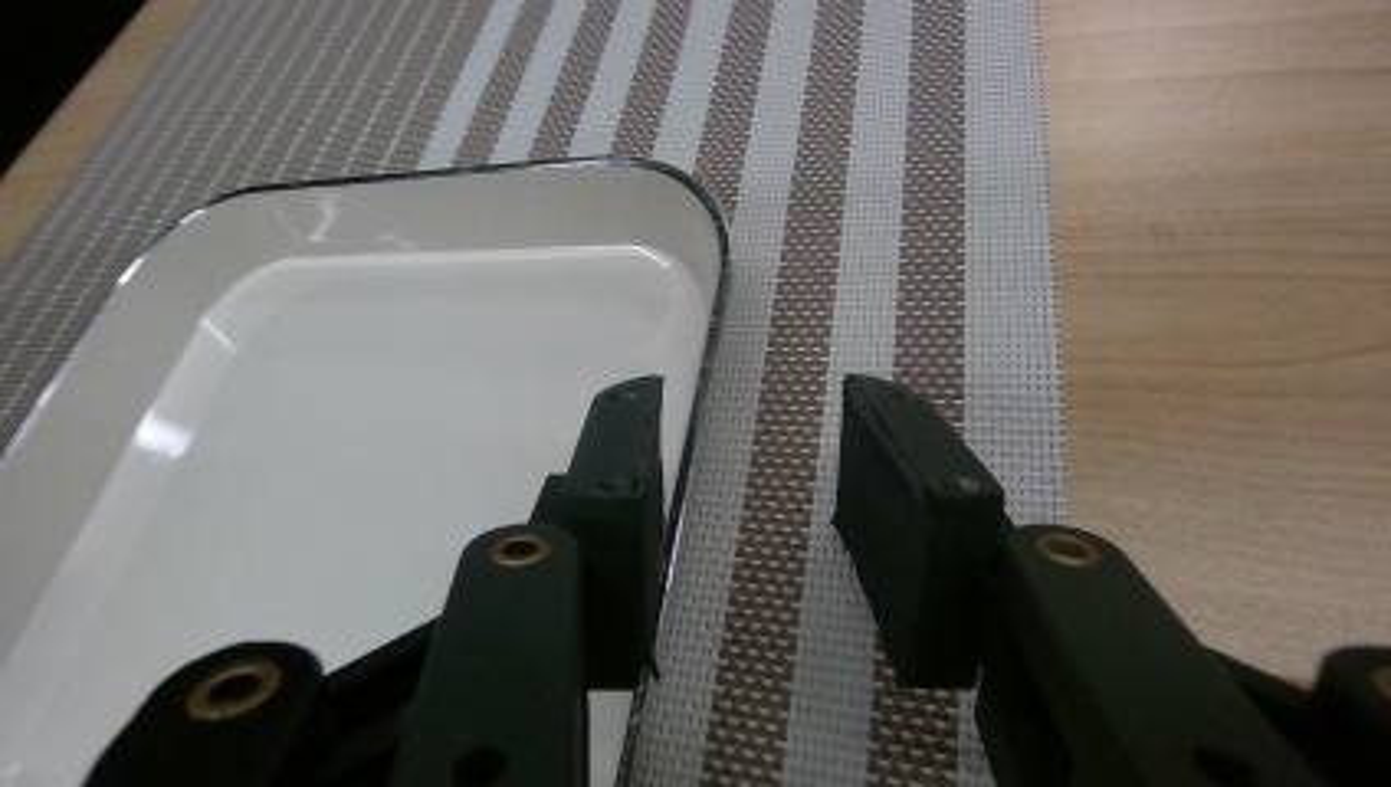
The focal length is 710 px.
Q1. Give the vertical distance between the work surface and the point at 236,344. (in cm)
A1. 0.0 centimetres

